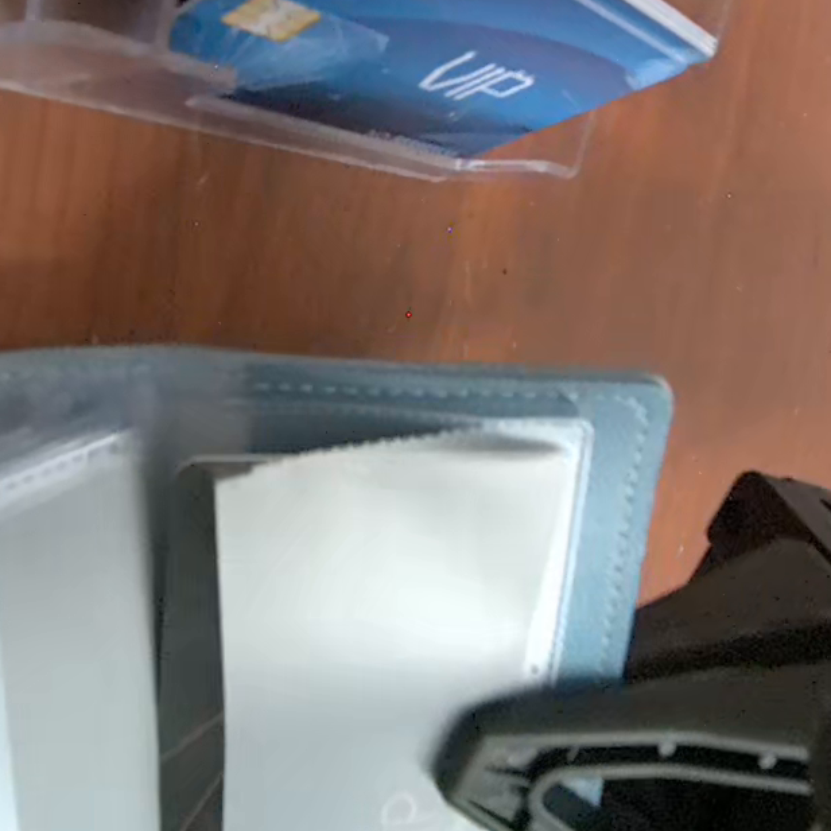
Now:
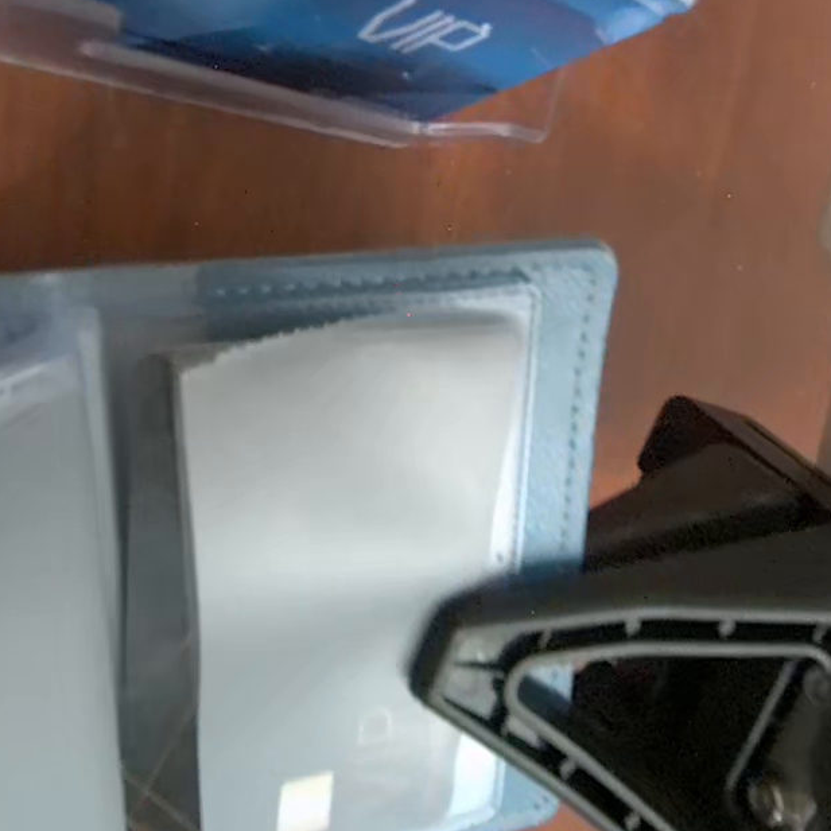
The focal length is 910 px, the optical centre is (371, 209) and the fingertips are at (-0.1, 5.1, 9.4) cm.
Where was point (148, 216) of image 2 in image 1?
[223, 253]
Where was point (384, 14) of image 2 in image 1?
[444, 67]
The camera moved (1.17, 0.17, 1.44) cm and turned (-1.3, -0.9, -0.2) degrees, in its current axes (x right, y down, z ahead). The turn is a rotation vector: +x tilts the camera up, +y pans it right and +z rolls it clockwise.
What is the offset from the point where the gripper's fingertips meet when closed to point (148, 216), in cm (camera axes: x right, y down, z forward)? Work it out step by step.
Same point in image 1: (223, 253)
Lens distortion: small
Without the rotation = (223, 253) rotated by (1.3, 0.9, 0.2) degrees = (238, 232)
Parallax in x = 238 - 148 = 90 px
Pixels from centre = 238 - 371 = -133 px
Depth = (focal length * move right - pixels from centre * move ahead) / parallax = (910 * 1.17 - (-133) * 1.44) / 90 = (1064.7 - (-191.52)) / 90 = 1256.22 / 90 = 14.0 cm
Right of the camera = (x - centre x) * depth / focal length = (148 - 371) * 14.0 / 910 = -3.4 cm
Down from the camera = (y - centre y) * depth / focal length = (216 - 209) * 14.0 / 910 = 0.1 cm
From the fingertips = (right, down, depth) - fingertips = (-3.4, 0.1, 14.0) - (-0.1, 5.1, 9.4) = (-3.3, -5.0, 4.6) cm
Between the fingers? no
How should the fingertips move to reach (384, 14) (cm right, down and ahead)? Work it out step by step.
Same point in image 1: (444, 67)
Lens distortion: small
Without the rotation = (444, 67) rotated by (1.3, 0.9, 0.2) degrees = (459, 46)
Parallax in x = 459 - 384 = 75 px
Pixels from centre = 459 - 371 = 88 px
Depth = (focal length * move right - pixels from centre * move ahead) / parallax = (910 * 1.17 - 88 * 1.44) / 75 = (1064.7 - 126.72) / 75 = 937.98 / 75 = 12.5 cm
Right of the camera ≈ 0.2 cm
Down from the camera ≈ -2.5 cm
From the fingertips = (right, down, depth) - fingertips = (0.2, -2.5, 12.5) - (-0.1, 5.1, 9.4) = (0.3, -7.6, 3.1) cm
Between the fingers? no
